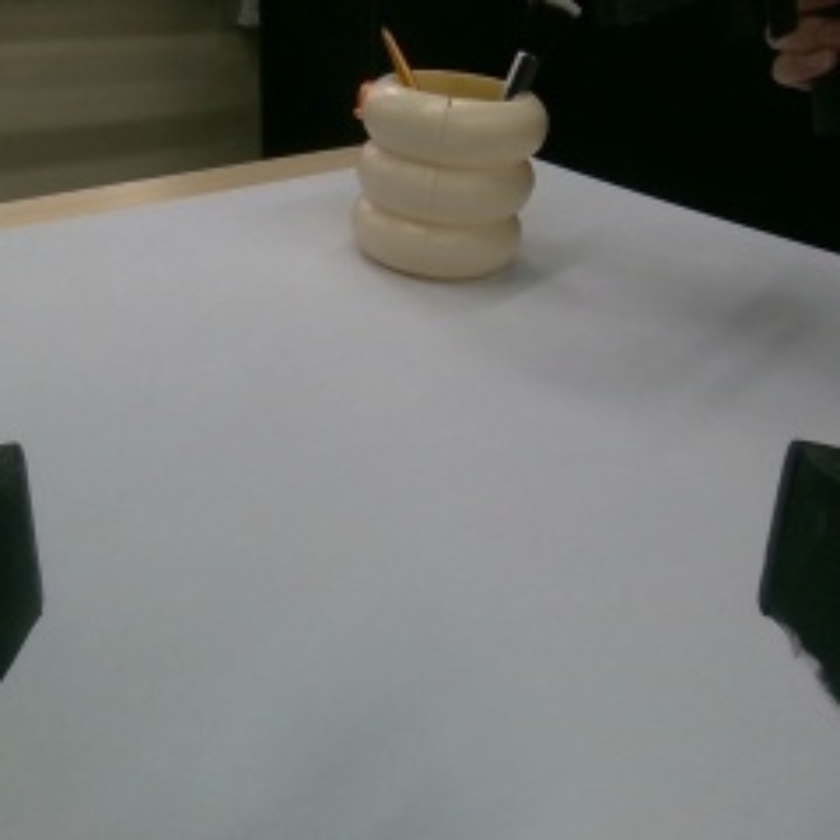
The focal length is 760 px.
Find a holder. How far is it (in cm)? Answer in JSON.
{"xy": [449, 173], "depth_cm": 40.2}
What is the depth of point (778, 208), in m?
0.852
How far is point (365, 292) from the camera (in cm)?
41.8
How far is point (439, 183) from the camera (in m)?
0.405
